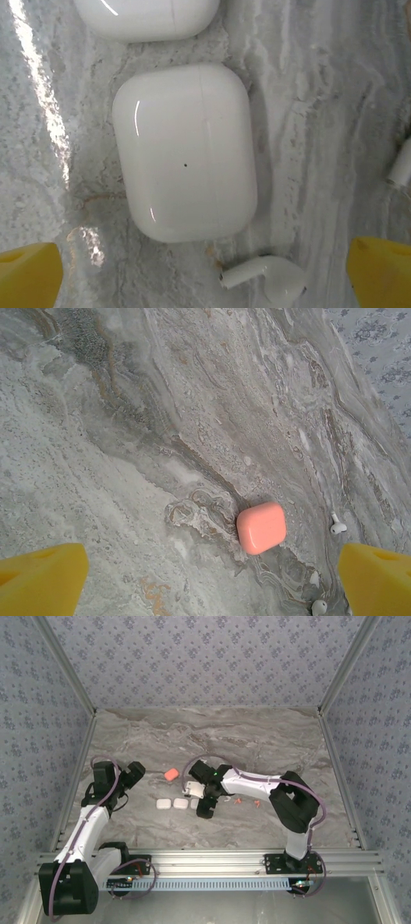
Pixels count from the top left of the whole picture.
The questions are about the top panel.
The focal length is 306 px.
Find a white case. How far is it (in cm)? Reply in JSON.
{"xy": [184, 150], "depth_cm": 9.5}
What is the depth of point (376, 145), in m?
0.116
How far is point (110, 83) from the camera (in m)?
0.109
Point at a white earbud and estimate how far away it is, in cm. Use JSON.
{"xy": [268, 277], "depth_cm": 11.8}
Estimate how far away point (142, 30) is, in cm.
9.3
